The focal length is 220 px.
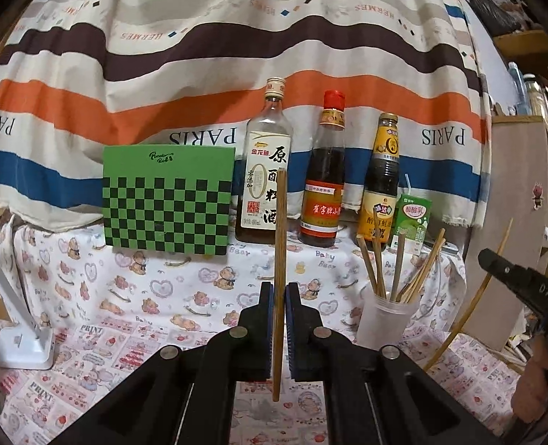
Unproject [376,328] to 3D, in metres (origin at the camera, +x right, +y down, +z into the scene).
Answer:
(0.157, 0.161, 0.288)

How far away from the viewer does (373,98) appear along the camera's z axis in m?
0.323

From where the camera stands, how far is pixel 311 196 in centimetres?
34.3

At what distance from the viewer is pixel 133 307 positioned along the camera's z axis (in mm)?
286

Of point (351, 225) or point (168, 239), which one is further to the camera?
point (351, 225)

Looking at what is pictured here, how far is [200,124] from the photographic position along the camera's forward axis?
0.356 meters

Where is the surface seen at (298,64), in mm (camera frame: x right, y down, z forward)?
(41, -266, 307)

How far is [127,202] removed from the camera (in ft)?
0.769

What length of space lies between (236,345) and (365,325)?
0.318 meters

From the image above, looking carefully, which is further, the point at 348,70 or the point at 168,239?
the point at 348,70

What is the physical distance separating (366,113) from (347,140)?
6.3 centimetres

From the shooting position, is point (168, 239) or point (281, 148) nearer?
point (168, 239)

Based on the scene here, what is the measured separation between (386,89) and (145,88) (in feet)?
1.342

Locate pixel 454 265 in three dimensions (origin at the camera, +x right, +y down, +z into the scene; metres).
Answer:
(0.400, 0.090, 0.369)

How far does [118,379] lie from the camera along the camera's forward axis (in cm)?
17.4

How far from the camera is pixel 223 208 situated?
26.0 cm

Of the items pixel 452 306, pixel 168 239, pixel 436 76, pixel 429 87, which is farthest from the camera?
pixel 452 306

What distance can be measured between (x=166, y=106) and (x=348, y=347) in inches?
14.31

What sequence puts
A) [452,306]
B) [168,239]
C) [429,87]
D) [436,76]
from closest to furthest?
[168,239] < [436,76] < [429,87] < [452,306]

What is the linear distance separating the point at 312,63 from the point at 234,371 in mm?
407

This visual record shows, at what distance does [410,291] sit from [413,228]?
0.409 ft

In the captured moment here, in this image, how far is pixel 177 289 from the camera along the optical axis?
0.294 m

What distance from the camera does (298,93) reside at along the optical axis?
0.319m
